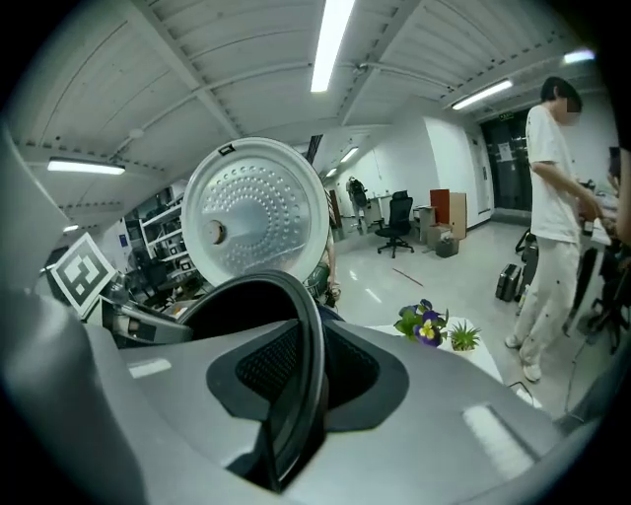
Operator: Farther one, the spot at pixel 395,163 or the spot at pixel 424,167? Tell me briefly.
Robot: Probably the spot at pixel 395,163.
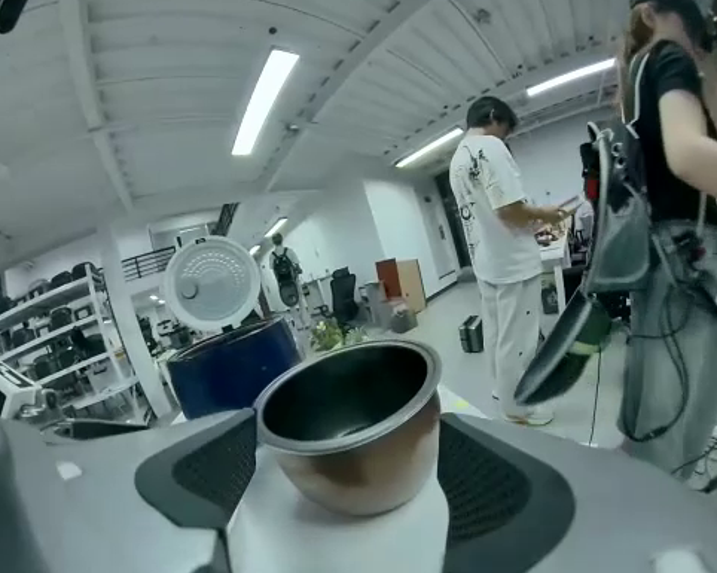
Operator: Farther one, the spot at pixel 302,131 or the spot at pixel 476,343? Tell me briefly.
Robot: Probably the spot at pixel 302,131.
